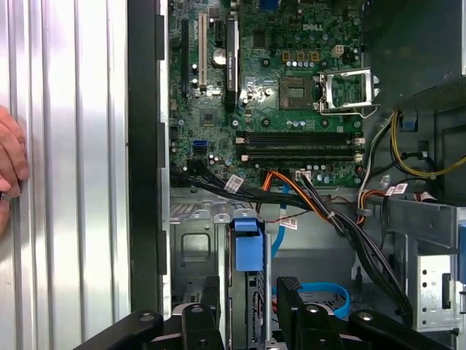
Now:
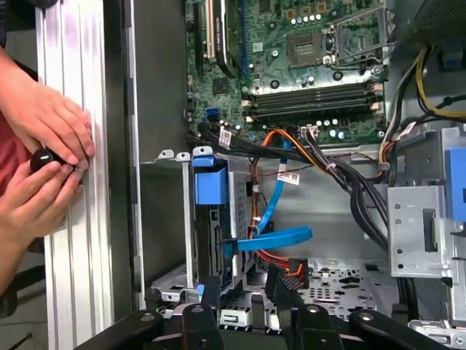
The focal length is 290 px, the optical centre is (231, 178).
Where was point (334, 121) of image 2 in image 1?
[322, 166]
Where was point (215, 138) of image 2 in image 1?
[221, 182]
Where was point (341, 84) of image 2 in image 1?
[328, 132]
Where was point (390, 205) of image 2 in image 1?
[419, 270]
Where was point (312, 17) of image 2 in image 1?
[305, 64]
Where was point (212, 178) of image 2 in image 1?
[255, 243]
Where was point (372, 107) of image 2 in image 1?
[356, 158]
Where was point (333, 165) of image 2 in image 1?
[333, 213]
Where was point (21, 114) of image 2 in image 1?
out of view
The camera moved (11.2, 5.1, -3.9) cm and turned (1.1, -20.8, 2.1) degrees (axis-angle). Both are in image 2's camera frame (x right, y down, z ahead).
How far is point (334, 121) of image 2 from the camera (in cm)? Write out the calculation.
In image 1: (322, 166)
Lens distortion: small
Without the rotation = (322, 166) rotated by (-1.1, 20.8, -2.1) degrees = (459, 163)
Shift in x = 459 - 334 = 125 px
Pixels from centre = 459 - 231 = 228 px
Depth = (focal length * move right - pixels from centre * move ahead) / shift = (290 * 11.2 - 228 * (-3.9)) / 125 = (3248 - (-889.2)) / 125 = 4137.2 / 125 = 33.1 cm
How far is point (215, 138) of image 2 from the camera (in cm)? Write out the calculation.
In image 1: (221, 182)
Lens distortion: small
Without the rotation = (221, 182) rotated by (-1.1, 20.8, -2.1) degrees = (330, 186)
Shift in x = 330 - 215 = 115 px
Pixels from centre = 330 - 231 = 99 px
Depth = (focal length * move right - pixels from centre * move ahead) / shift = (290 * 11.2 - 99 * (-3.9)) / 115 = (3248 - (-386.1)) / 115 = 3634.1 / 115 = 31.6 cm
